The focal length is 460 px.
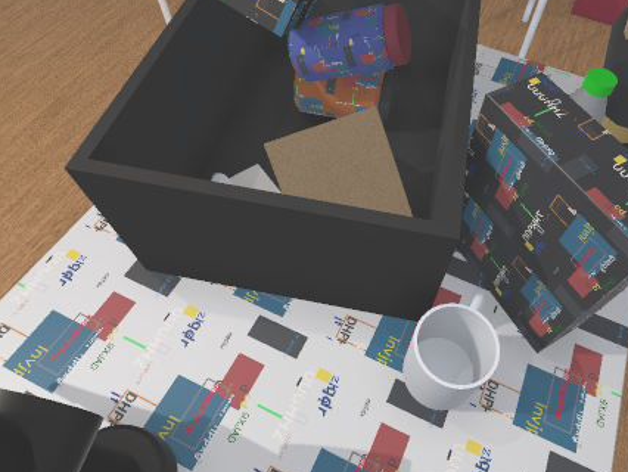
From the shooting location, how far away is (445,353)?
44.2 centimetres

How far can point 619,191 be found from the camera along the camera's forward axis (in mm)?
291

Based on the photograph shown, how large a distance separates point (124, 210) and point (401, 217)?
234 millimetres

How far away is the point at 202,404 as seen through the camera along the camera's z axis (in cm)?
44.1

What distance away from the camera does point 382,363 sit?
0.45 metres

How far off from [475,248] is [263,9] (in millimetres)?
310

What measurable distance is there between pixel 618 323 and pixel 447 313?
0.687 ft

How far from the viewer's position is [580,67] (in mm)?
1824

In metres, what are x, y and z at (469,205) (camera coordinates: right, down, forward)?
(0.156, -0.030, 0.441)

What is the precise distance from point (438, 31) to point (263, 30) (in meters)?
0.25

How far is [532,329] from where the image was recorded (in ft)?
1.40

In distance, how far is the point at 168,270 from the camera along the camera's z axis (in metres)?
0.50

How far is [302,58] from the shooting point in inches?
19.82

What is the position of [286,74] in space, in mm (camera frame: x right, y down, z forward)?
(-38, -233, 666)
